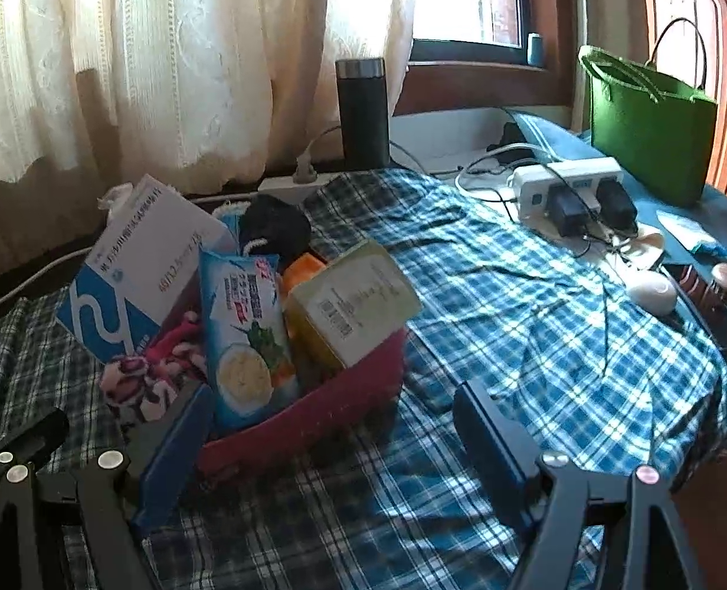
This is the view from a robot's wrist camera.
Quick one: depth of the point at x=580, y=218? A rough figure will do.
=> approx. 42 cm
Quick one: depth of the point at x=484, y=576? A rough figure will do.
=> approx. 14 cm
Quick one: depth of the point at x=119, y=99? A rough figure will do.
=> approx. 36 cm
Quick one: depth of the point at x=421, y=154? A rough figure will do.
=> approx. 77 cm
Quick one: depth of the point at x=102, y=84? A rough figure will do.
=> approx. 36 cm
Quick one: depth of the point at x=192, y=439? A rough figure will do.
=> approx. 9 cm
